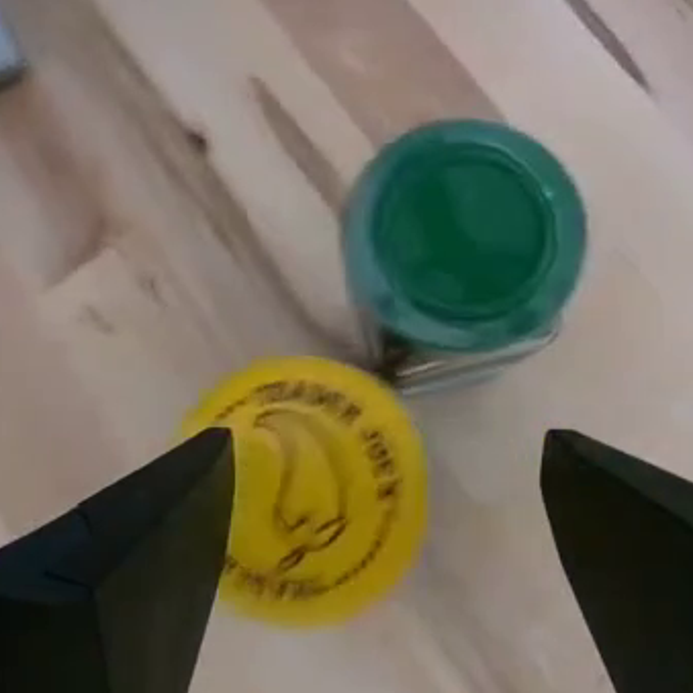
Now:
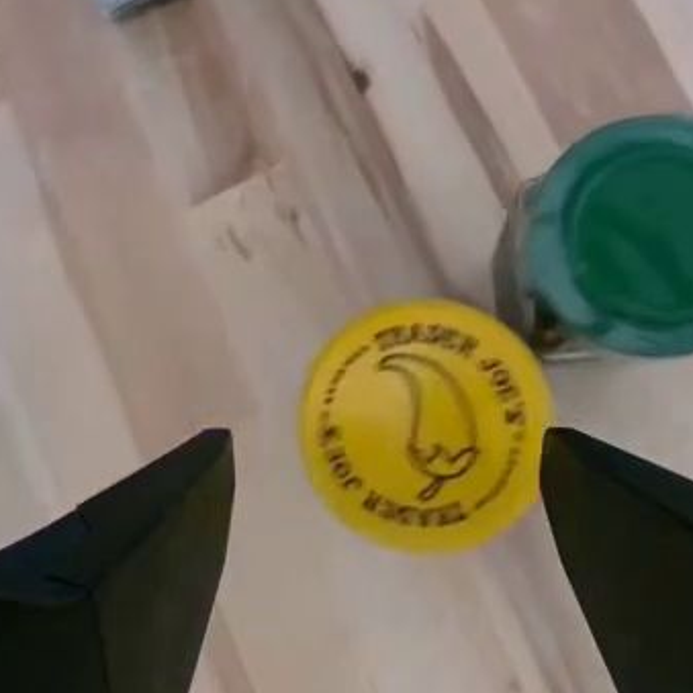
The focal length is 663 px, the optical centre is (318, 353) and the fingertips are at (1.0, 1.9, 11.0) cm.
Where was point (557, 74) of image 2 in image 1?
[384, 112]
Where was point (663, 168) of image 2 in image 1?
[457, 171]
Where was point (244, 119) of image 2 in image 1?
[89, 196]
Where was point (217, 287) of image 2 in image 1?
[83, 366]
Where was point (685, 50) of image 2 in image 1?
[497, 80]
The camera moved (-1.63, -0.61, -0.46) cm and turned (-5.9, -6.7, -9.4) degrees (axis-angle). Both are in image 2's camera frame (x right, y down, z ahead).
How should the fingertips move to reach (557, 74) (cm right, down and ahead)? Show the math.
Same point in image 1: (384, 112)
Lens distortion: small
With the camera's turn undone = (384, 112) rotated by (5.9, 6.7, 9.4) degrees = (515, 47)
Parallax in x = 515 - 557 = -42 px
Pixels from centre = 515 - 318 = 197 px
Depth = (focal length · move right - pixels from centre · move ahead) / parallax = (663 · (-1.63) - 197 · (-0.46)) / (-42) = (-1080.69 - (-90.62)) / (-42) = -990.07 / (-42) = 23.6 cm
Right of the camera = (x - centre x) · depth / focal length = (557 - 318) · 23.6 / 663 = 8.5 cm
Down from the camera = (y - centre y) · depth / focal length = (74 - 353) · 23.6 / 663 = -9.9 cm
Offset = (right, down, depth) - fingertips = (8.5, -9.9, 23.6) - (1.0, 1.9, 11.0) = (7.5, -11.8, 12.6) cm
Between the fingers? no
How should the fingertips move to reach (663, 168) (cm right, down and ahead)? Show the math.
Same point in image 1: (457, 171)
Lens distortion: small
With the camera's turn undone = (457, 171) rotated by (5.9, 6.7, 9.4) degrees = (582, 121)
Parallax in x = 582 - 663 = -81 px
Pixels from centre = 582 - 318 = 264 px
Depth = (focal length · move right - pixels from centre · move ahead) / parallax = (663 · (-1.63) - 264 · (-0.46)) / (-81) = (-1080.69 - (-121.44)) / (-81) = -959.25 / (-81) = 11.8 cm
Right of the camera = (x - centre x) · depth / focal length = (663 - 318) · 11.8 / 663 = 6.1 cm
Down from the camera = (y - centre y) · depth / focal length = (168 - 353) · 11.8 / 663 = -3.3 cm
Offset = (right, down, depth) - fingertips = (6.1, -3.3, 11.8) - (1.0, 1.9, 11.0) = (5.1, -5.2, 0.8) cm
Between the fingers? no
